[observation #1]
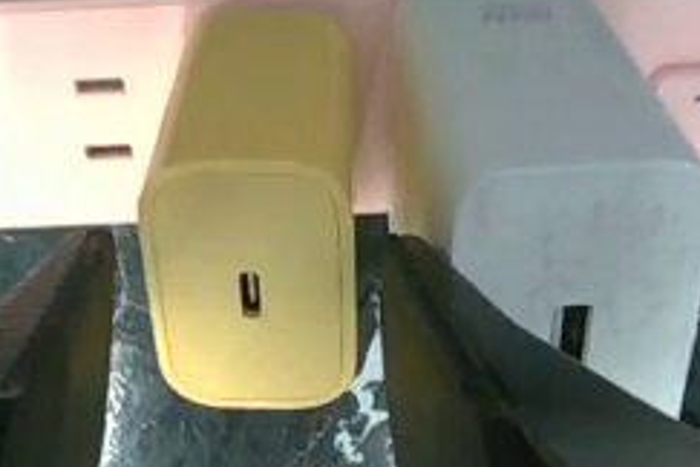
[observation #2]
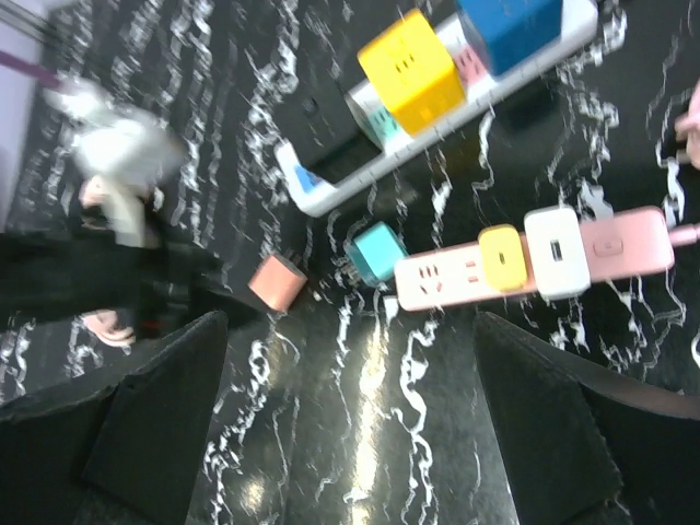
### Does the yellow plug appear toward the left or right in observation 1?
left

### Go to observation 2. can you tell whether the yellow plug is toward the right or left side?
right

